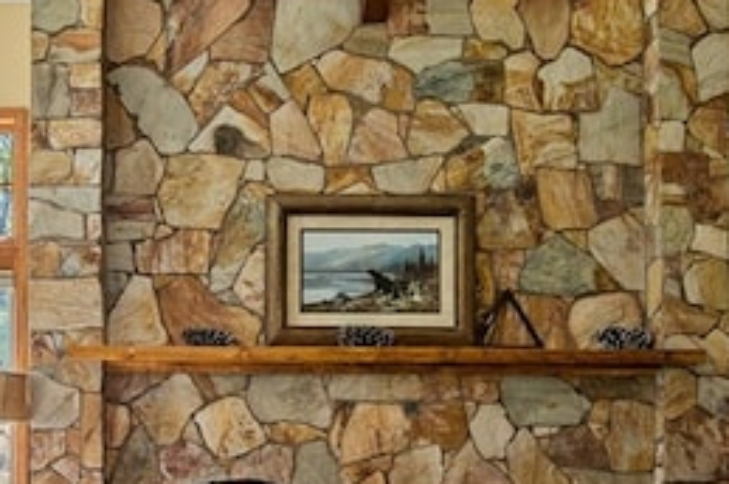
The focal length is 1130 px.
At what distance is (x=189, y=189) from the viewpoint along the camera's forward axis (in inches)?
232

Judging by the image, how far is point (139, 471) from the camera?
5640 millimetres

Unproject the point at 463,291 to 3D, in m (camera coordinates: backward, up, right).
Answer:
(-5.98, -0.26, 0.50)

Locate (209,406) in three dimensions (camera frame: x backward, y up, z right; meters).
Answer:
(-5.73, -0.84, -0.79)

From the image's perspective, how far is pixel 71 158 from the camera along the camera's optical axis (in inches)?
221

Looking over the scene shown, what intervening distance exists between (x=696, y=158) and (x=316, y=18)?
81.4 inches

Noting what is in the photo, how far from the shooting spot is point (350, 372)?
5.84m

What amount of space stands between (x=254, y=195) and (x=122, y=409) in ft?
4.30

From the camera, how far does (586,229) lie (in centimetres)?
621

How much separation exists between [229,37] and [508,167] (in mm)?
1617

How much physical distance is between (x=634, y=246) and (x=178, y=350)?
2478mm

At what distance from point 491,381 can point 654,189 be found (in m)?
1.28

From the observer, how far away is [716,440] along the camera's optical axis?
19.2ft

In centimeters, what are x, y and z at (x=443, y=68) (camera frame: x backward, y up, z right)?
(-618, 90, 40)

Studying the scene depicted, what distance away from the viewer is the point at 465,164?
614cm

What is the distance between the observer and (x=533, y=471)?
5.93m

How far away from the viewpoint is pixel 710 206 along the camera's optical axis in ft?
19.8

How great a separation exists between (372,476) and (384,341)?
70cm
